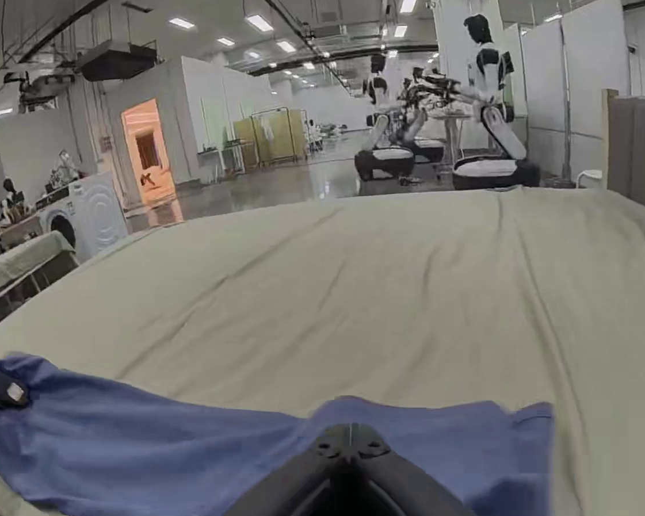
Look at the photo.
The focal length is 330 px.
Question: How much distance separates the camera from the surface at (130, 243)?
(1) 1181 mm (2) 1871 mm
Answer: (1) 1181 mm

Question: If you stretched a string from the surface at (130, 243) straight to the surface at (195, 133), how long would it be?
(1) 23616 mm (2) 45733 mm (3) 6297 mm (4) 12195 mm
Answer: (3) 6297 mm

Question: Next: the surface at (195, 133) or the surface at (377, 199), which is closer to the camera?
(1) the surface at (195, 133) (2) the surface at (377, 199)
Answer: (2) the surface at (377, 199)

Question: Tell me by how much the surface at (75, 281) is farther from the camera than the surface at (468, 358).
(1) 366 mm (2) 1503 mm (3) 586 mm (4) 939 mm
Answer: (3) 586 mm

Question: What's the straight distance from the surface at (516, 60) over to the surface at (75, 281)?
(1) 3217 mm (2) 4700 mm
Answer: (2) 4700 mm

Question: Work out how far the surface at (468, 358) is from the surface at (366, 240).
(1) 852 mm (2) 1740 mm (3) 417 mm (4) 204 mm
Answer: (3) 417 mm

